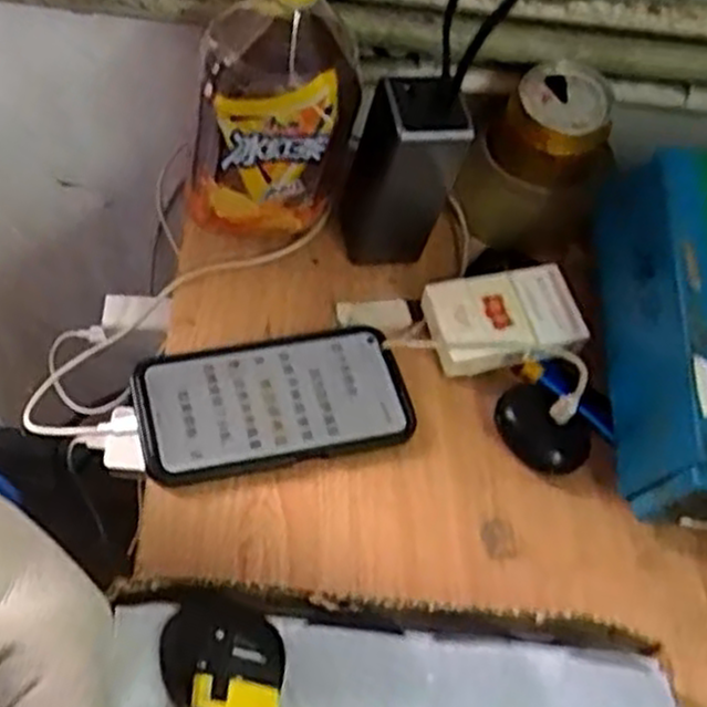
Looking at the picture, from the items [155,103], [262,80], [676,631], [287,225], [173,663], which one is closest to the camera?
[173,663]

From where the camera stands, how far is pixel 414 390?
557 mm

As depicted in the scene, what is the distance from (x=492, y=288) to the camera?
0.577 m

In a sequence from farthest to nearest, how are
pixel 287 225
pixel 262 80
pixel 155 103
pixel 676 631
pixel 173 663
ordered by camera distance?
pixel 155 103 → pixel 287 225 → pixel 676 631 → pixel 262 80 → pixel 173 663

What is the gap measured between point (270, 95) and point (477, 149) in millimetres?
189

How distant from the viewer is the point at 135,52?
0.627 meters

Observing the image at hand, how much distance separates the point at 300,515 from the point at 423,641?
11.3 centimetres

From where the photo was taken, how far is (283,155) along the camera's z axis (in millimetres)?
518

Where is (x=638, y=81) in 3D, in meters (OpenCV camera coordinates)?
(0.187, -0.185, 0.611)

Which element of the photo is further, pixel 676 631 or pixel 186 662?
pixel 676 631

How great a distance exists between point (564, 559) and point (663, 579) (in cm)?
5.8

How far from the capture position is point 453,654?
1.393ft

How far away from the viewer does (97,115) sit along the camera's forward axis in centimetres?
63.9

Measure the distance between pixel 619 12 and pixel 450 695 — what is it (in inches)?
16.09

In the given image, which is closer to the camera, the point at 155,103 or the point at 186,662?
the point at 186,662

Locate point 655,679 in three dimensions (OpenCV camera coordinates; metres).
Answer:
(0.137, 0.152, 0.445)

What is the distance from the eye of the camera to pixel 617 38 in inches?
22.73

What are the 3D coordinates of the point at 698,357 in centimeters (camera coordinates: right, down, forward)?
(17.4, 0.1, 48.5)

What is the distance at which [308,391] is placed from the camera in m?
0.537

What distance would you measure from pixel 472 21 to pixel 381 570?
0.343 meters

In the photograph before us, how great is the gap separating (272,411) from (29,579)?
314 mm

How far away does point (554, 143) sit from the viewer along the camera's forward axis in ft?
1.851
